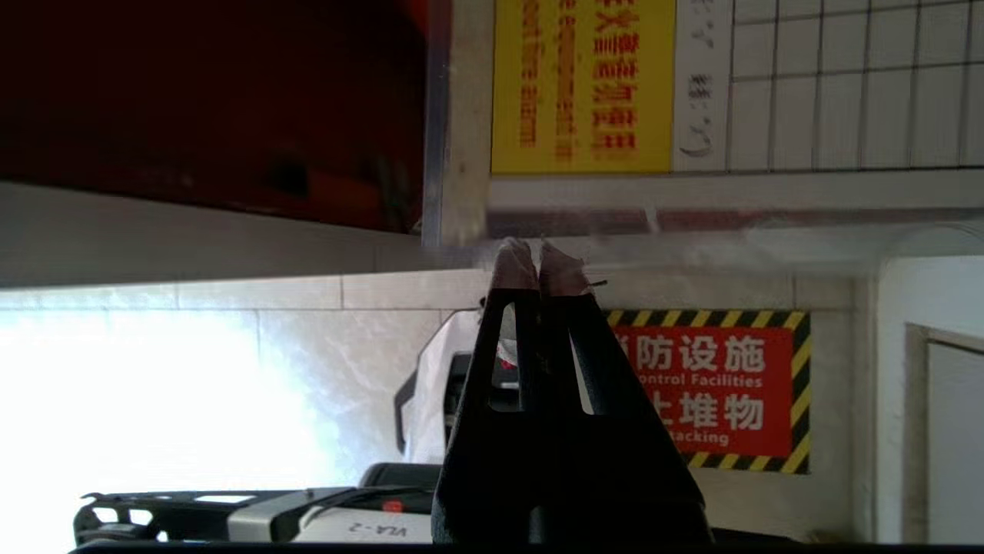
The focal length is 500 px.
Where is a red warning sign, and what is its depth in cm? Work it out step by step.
Pixel: (714, 393)
Opposite edges: (708, 309), (708, 467)
Span in pixels = 467 − 309 = 158 px
True span ≈ 39.4 cm
Depth = focal length × true span ÷ span in pixels = 500 × 39.4 ÷ 158 = 124.7 cm
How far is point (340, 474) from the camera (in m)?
1.565
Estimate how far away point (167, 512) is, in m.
0.583
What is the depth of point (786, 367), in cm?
114.6
